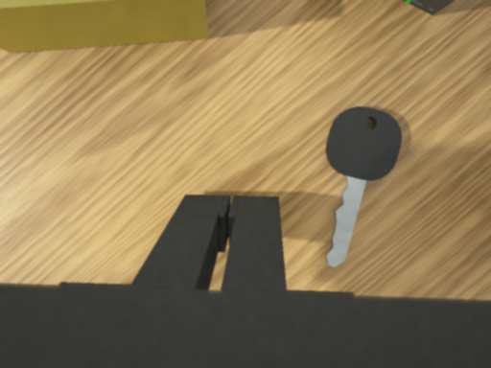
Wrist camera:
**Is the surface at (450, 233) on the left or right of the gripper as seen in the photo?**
right

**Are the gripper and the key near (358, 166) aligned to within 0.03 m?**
No

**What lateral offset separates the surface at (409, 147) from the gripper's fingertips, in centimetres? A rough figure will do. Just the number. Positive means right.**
+6

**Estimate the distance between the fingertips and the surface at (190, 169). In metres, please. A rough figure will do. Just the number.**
0.02

